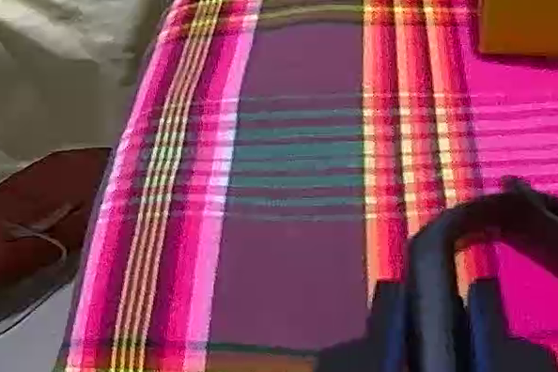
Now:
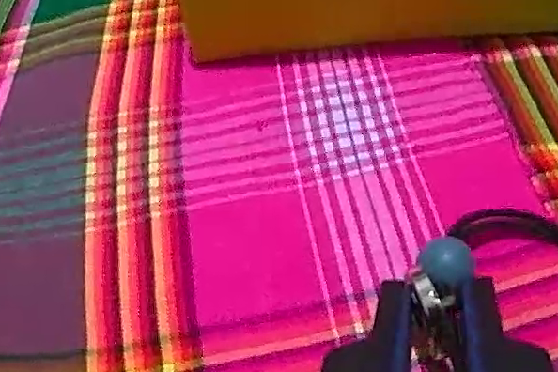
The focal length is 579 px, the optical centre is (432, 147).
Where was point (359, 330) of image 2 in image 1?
out of view
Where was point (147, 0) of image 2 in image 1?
out of view
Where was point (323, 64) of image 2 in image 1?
out of view
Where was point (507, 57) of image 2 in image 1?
out of view
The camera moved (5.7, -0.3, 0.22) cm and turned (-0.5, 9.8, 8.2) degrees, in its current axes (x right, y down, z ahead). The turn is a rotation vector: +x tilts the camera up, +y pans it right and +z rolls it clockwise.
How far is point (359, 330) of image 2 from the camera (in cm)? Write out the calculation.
Match in image 1: out of view, so can't triangulate
Depth by eye ≈ 12.9 cm
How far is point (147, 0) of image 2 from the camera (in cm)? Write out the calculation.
Match in image 1: out of view, so can't triangulate
Depth by eye ≈ 19.8 cm
